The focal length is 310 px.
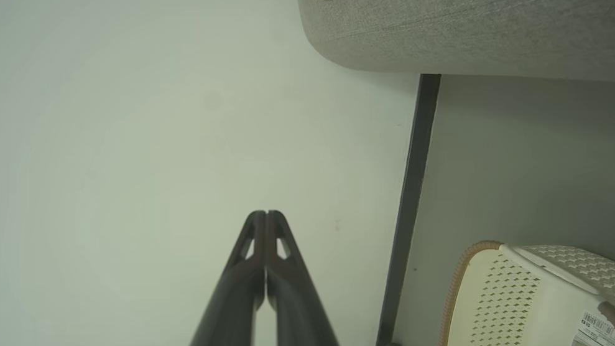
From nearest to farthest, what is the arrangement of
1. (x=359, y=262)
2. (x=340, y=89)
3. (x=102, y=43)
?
(x=102, y=43) < (x=340, y=89) < (x=359, y=262)

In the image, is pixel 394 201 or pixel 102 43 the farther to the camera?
pixel 394 201

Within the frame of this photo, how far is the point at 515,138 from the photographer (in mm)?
524

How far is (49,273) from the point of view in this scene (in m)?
0.556

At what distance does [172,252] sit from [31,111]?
14.49 inches

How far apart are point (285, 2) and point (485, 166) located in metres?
0.456

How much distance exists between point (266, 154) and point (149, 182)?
0.792 feet

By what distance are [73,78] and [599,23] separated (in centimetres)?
63.1

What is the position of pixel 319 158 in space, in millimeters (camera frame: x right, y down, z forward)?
(23, -31, 670)

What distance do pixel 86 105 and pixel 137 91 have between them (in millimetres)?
90

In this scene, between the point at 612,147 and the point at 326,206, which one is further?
the point at 326,206

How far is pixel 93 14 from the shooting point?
472mm

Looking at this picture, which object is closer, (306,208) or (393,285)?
(306,208)

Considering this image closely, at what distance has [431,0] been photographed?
0.209 meters

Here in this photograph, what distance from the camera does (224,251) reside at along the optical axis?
0.672 m

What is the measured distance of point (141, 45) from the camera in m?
0.507

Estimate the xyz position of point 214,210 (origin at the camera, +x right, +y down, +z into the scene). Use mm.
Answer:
(-203, 80, 638)

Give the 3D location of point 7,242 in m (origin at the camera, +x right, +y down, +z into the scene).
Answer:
(-0.594, 0.132, 0.516)

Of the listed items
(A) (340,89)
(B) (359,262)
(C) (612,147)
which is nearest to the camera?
(C) (612,147)

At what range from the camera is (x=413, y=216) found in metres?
0.773

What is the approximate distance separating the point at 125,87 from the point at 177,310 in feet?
1.688

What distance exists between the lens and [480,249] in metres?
0.426

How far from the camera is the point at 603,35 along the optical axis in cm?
14.9
